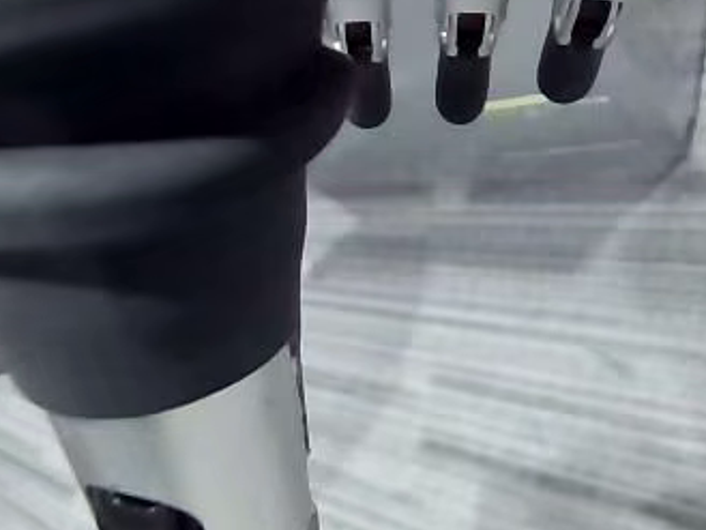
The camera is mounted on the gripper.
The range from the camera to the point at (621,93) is 48.8 centimeters.
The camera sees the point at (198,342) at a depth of 7.3 centimeters.
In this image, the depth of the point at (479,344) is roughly 71.0 centimeters.
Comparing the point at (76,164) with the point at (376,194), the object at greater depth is the point at (376,194).
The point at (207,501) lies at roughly 8.9 centimeters from the camera.
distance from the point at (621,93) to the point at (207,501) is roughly 48.7 centimeters
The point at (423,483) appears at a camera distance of 71.9 centimeters.
